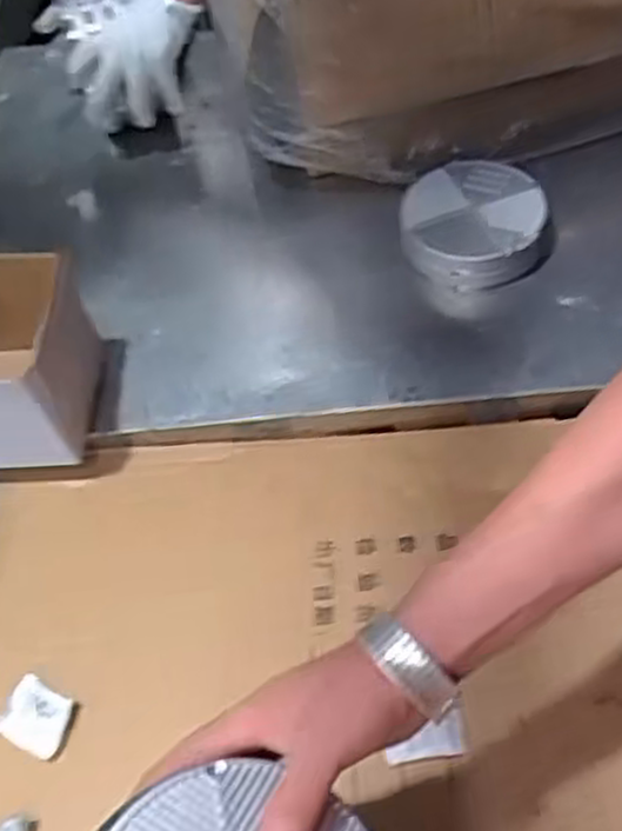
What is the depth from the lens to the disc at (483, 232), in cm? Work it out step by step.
Edge pixels: (399, 221), (549, 221)
Actual span parallel to the image plane ≈ 14.9 cm
Span in the image = 549 − 399 = 150 px
Focal length ≈ 900 px
Distance = focal length × actual span / span in the image = 900 × 14.9 / 150 = 89.4 cm
